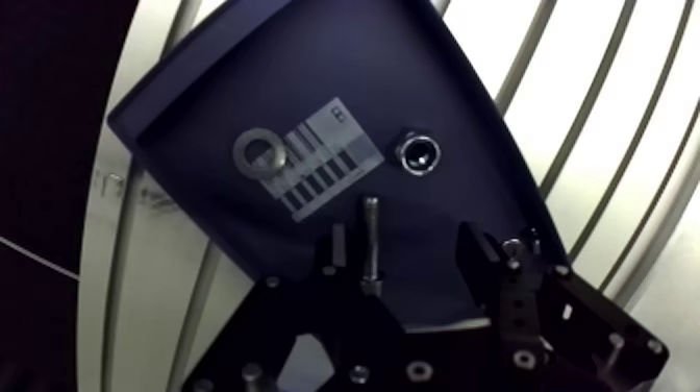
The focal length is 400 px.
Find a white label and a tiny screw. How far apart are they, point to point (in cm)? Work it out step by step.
White label: at (333, 154), depth: about 17.6 cm
Tiny screw: at (358, 372), depth: about 9.0 cm
Gap in the image plane: about 6.2 cm
Depth gap = 17.6 - 9.0 = 8.6 cm
Distance = sqrt(gap in the image plane^2 + depth gap^2) = sqrt(6.2^2 + 8.6^2) = 10.6 cm
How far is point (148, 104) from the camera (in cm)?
13.8
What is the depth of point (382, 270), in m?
0.200
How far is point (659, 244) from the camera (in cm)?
21.6
